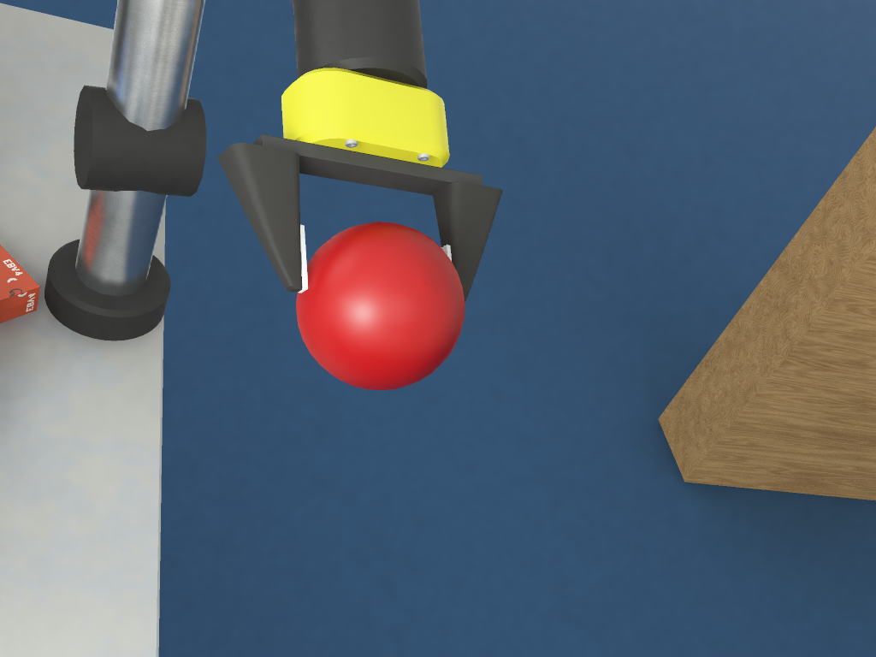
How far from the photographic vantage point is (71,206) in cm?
94.9

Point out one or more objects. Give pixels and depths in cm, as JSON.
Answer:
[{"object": "ball", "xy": [381, 306], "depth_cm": 37.8}]

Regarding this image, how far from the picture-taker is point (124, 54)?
71.4 cm

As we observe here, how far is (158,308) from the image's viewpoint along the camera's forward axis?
85.6 centimetres

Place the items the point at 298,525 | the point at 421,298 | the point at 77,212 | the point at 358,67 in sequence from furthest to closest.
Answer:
the point at 298,525 > the point at 77,212 > the point at 358,67 > the point at 421,298

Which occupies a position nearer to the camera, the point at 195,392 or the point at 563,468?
the point at 195,392

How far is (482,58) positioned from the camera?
127.79 inches

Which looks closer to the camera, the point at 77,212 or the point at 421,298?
the point at 421,298

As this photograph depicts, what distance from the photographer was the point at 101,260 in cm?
81.4

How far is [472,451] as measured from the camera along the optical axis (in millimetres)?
1980

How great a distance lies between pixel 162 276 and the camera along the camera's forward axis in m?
0.874

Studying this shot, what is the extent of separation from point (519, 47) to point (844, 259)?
6.088ft

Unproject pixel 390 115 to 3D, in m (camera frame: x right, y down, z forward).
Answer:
(-0.019, -0.085, 0.413)

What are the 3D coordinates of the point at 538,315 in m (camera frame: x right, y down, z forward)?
(0.231, -0.030, 2.374)

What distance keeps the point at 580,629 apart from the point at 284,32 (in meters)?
1.889

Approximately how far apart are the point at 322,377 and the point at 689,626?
811mm

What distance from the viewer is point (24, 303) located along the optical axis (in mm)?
826

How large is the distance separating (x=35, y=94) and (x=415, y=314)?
814 mm
